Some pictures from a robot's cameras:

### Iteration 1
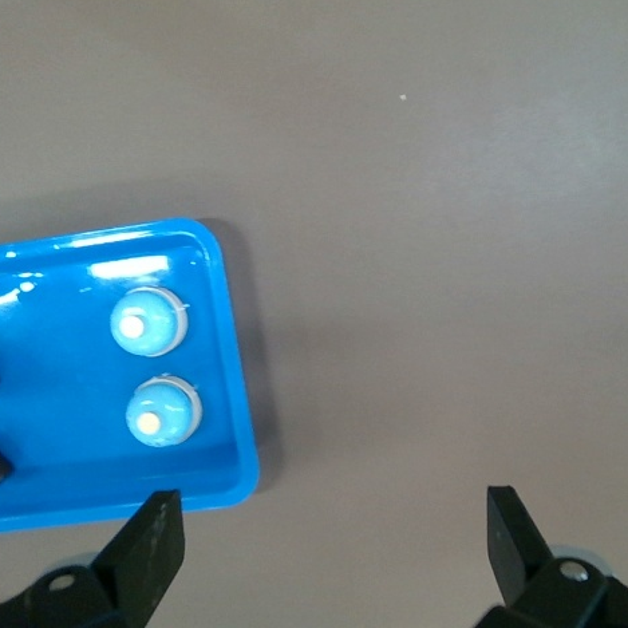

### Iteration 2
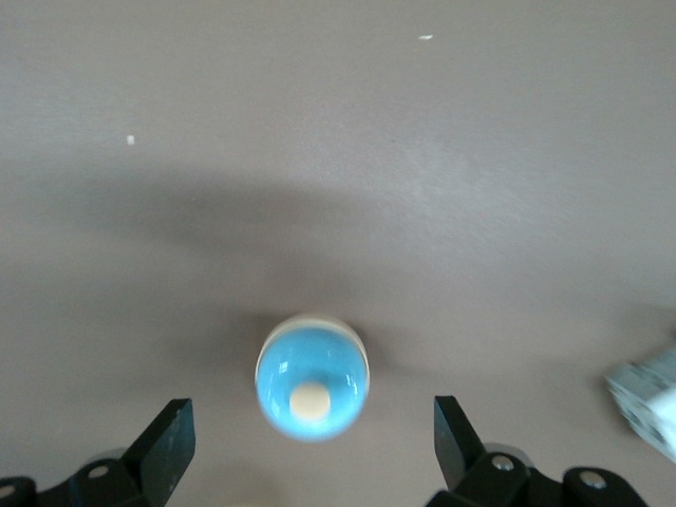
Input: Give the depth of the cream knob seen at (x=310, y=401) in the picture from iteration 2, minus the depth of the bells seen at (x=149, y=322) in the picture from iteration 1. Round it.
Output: -26 cm
